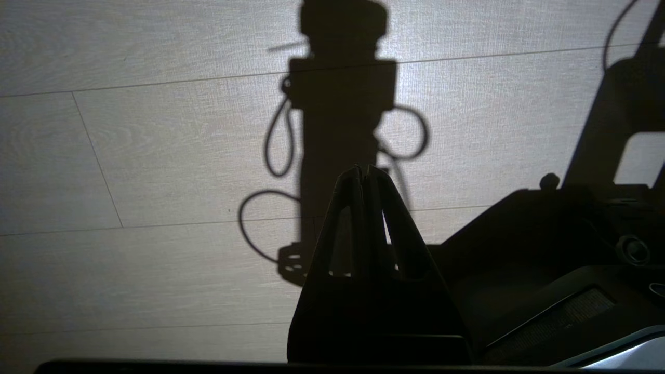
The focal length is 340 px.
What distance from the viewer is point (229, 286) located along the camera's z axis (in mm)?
538

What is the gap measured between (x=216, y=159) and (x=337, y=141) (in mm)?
164

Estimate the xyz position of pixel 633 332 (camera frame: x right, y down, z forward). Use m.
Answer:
(0.216, 0.103, 0.242)

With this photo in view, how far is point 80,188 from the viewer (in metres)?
0.48

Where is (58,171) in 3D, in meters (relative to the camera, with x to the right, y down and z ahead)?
(-0.384, -0.024, 0.471)

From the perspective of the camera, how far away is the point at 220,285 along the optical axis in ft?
1.77

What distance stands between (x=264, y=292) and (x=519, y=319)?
1.198 feet

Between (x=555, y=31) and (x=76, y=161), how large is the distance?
2.058 feet

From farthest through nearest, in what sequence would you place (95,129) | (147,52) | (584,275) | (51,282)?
(51,282), (95,129), (147,52), (584,275)

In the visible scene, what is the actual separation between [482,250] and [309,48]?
0.37 meters

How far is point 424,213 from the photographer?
1.563 ft

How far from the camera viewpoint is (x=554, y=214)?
46.9 centimetres

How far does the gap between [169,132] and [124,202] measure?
0.442 feet

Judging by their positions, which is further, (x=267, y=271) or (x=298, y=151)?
(x=267, y=271)

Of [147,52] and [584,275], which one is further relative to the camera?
[147,52]

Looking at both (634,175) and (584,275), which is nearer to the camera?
(584,275)

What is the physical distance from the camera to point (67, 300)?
1.862 feet

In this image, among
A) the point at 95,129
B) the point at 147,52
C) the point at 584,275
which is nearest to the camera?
the point at 584,275

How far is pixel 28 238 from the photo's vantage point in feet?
1.71

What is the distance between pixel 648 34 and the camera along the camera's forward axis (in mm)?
381

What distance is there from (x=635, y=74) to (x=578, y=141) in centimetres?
9.2

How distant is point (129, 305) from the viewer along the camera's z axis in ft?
1.85

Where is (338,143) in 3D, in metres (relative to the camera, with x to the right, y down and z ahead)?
(0.008, -0.060, 0.440)
